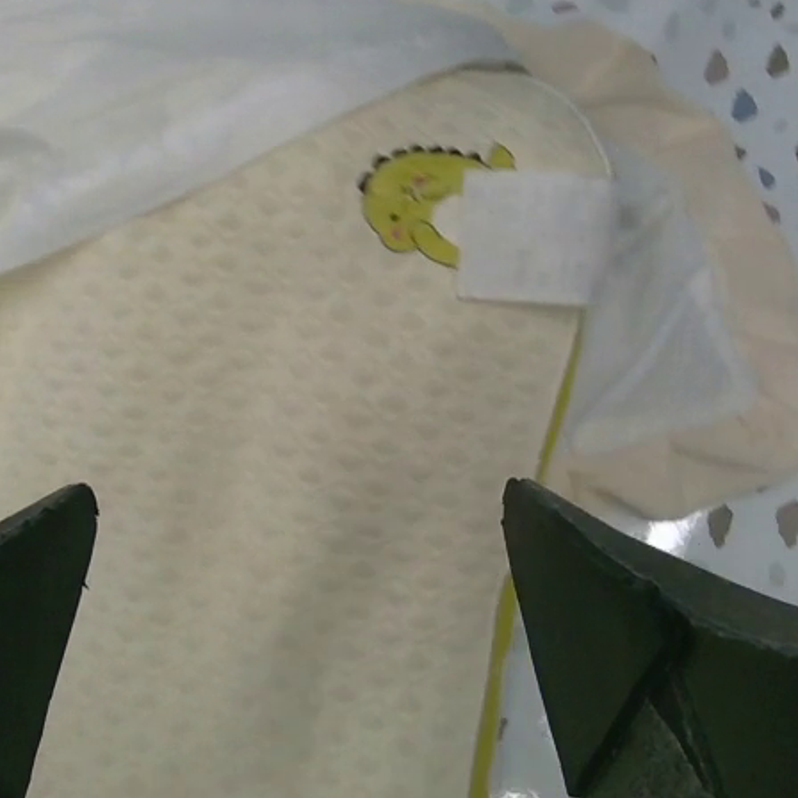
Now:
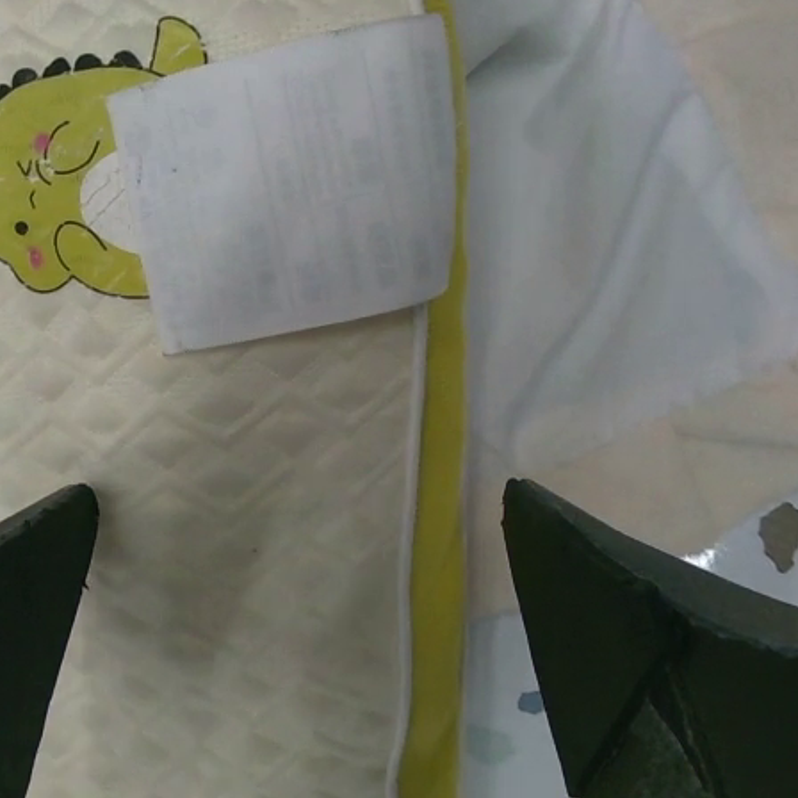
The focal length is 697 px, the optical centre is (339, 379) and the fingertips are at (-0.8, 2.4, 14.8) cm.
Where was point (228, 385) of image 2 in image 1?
[484, 321]
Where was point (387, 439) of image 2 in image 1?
[547, 378]
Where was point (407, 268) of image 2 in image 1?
[587, 285]
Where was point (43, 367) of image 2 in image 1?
[382, 288]
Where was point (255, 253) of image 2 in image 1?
[520, 260]
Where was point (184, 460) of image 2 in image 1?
[449, 355]
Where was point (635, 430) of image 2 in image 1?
[648, 439]
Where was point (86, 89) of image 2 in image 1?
[450, 164]
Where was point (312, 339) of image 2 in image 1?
[528, 312]
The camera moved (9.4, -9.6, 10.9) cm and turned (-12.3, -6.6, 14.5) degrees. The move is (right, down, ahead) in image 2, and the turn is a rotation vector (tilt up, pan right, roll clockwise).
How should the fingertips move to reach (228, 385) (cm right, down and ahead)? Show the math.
Same point in image 1: (484, 321)
Lens distortion: small
Without the rotation = (484, 321) rotated by (12.3, 6.6, -14.5) degrees = (538, 114)
Parallax in x = 538 - 228 = 310 px
Pixels from centre = 538 - 339 = 199 px
Depth = (focal length * move right - pixels from centre * move ahead) / parallax = (697 * 9.4 - 199 * 10.9) / 310 = (6551.8 - 2169.1) / 310 = 4382.7 / 310 = 14.1 cm
Right of the camera = (x - centre x) * depth / focal length = (228 - 339) * 14.1 / 697 = -2.2 cm
Down from the camera = (y - centre y) * depth / focal length = (385 - 379) * 14.1 / 697 = 0.1 cm
From the fingertips = (right, down, depth) - fingertips = (-2.2, 0.1, 14.1) - (-0.8, 2.4, 14.8) = (-1.4, -2.3, -0.7) cm
Would the fingertips close on that exact spot? no
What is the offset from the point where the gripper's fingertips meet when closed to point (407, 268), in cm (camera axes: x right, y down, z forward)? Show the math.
Same point in image 1: (587, 285)
Lens distortion: small
Without the rotation = (587, 285) rotated by (12.3, 6.6, -14.5) degrees = (645, 39)
Parallax in x = 645 - 407 = 238 px
Pixels from centre = 645 - 339 = 306 px
Depth = (focal length * move right - pixels from centre * move ahead) / parallax = (697 * 9.4 - 306 * 10.9) / 238 = (6551.8 - 3335.4) / 238 = 3216.4 / 238 = 13.5 cm
Right of the camera = (x - centre x) * depth / focal length = (407 - 339) * 13.5 / 697 = 1.3 cm
Down from the camera = (y - centre y) * depth / focal length = (268 - 379) * 13.5 / 697 = -2.1 cm
From the fingertips = (right, down, depth) - fingertips = (1.3, -2.1, 13.5) - (-0.8, 2.4, 14.8) = (2.1, -4.5, -1.3) cm
Would the fingertips close on that exact spot? no
